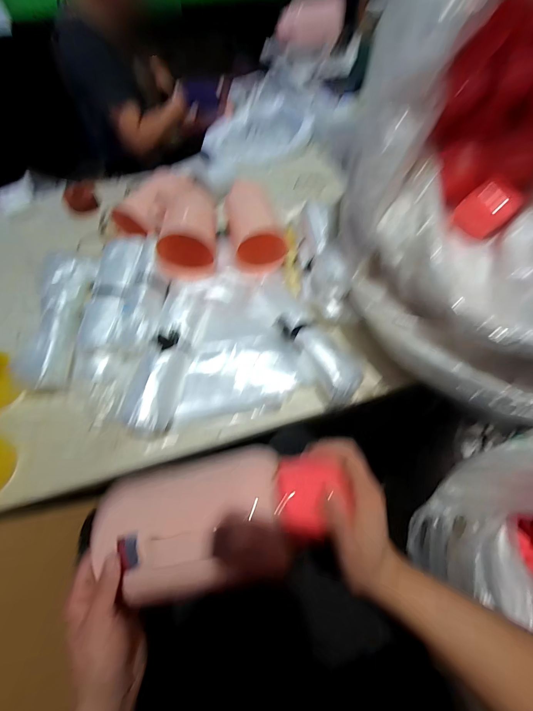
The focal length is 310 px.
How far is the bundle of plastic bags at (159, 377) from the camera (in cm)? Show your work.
Edge pixels: (174, 331), (140, 433)
Physical size ≈ 20.3 cm
Apparent size = √((174 − 140)² + (433 − 331)²) = 108 px
Distance from the camera = focal length × physical size / apparent size = 310 × 20.3 / 108 = 58.3 cm
